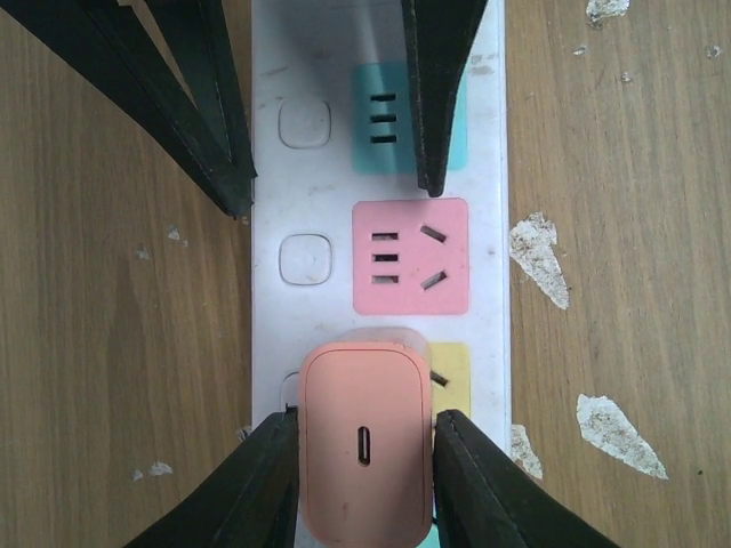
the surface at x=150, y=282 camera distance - 6.9 in
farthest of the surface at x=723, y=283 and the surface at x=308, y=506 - The surface at x=723, y=283
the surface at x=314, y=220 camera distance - 5.3 in
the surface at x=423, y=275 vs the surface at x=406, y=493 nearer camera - The surface at x=406, y=493
